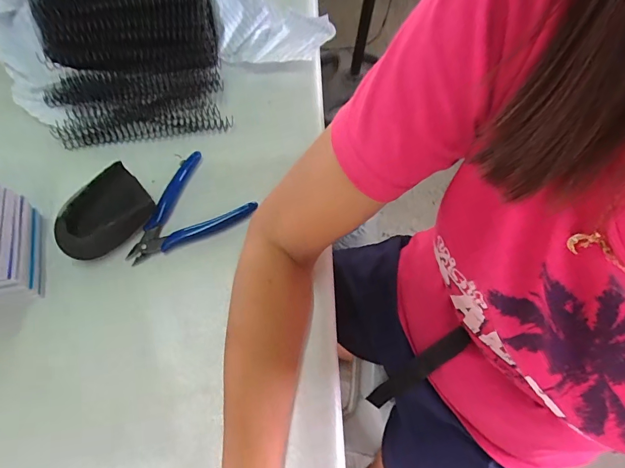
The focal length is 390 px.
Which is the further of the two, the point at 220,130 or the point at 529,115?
the point at 220,130

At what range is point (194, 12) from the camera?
1.375ft

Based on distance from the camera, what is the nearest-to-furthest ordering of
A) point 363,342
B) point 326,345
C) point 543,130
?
point 543,130, point 326,345, point 363,342

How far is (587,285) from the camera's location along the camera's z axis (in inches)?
8.63

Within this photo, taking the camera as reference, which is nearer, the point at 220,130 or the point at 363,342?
the point at 220,130

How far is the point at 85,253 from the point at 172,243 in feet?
0.241

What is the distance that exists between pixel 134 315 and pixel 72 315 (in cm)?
5.1

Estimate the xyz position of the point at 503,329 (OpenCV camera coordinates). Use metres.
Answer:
(0.137, 0.069, 0.281)

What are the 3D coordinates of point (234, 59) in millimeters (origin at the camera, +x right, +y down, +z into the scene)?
(-90, -202, 450)

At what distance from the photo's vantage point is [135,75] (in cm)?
40.7

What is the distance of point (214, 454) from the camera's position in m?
0.306

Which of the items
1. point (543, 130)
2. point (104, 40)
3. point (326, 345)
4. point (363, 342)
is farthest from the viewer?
point (363, 342)

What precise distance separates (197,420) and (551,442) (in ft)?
1.152

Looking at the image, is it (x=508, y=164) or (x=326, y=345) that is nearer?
(x=508, y=164)

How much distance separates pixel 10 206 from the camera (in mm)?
335

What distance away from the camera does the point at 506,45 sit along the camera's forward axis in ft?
0.585

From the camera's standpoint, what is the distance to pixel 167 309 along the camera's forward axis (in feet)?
1.150

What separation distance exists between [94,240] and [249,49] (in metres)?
0.270

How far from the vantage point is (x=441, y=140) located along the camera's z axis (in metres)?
0.216

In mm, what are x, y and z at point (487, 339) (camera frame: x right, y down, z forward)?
(150, 91, 336)

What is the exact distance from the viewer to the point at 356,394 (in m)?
0.581

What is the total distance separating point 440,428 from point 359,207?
1.143 feet

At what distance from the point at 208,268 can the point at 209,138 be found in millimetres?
144
